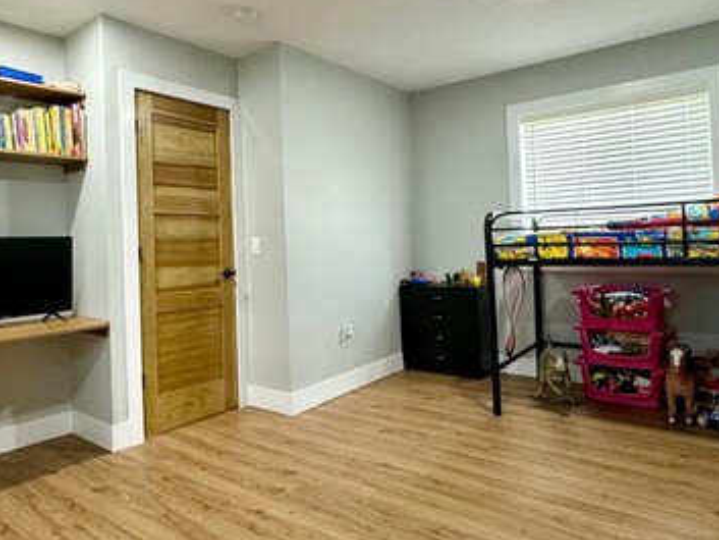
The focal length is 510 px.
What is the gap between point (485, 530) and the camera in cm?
223

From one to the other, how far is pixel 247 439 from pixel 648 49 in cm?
386

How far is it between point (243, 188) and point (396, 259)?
1.69m

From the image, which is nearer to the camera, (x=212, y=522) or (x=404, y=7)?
(x=212, y=522)

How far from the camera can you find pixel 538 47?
3957 mm

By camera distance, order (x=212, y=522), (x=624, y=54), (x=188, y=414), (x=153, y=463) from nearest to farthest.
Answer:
(x=212, y=522)
(x=153, y=463)
(x=188, y=414)
(x=624, y=54)

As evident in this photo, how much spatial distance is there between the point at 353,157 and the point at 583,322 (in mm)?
2039

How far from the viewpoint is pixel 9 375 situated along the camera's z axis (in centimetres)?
275

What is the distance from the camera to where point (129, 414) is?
291cm

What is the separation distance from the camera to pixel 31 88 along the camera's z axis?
8.38 ft

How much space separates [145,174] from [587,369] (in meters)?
3.24

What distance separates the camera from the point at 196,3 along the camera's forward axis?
2.68m

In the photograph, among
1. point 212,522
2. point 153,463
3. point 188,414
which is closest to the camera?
point 212,522

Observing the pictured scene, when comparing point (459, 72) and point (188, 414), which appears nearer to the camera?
point (188, 414)

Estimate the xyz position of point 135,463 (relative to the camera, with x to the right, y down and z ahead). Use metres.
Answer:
(-1.25, 1.06, 2.70)

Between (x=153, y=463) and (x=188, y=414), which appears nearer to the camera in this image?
(x=153, y=463)

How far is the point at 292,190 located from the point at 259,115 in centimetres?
60

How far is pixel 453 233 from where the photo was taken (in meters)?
4.86

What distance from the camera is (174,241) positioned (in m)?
3.20

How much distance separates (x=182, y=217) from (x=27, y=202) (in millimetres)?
953

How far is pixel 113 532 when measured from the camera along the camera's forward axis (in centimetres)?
204

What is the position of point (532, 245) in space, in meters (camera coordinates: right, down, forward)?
(1.09, -0.18, 3.61)

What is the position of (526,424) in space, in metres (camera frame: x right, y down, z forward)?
(0.98, 0.94, 3.47)
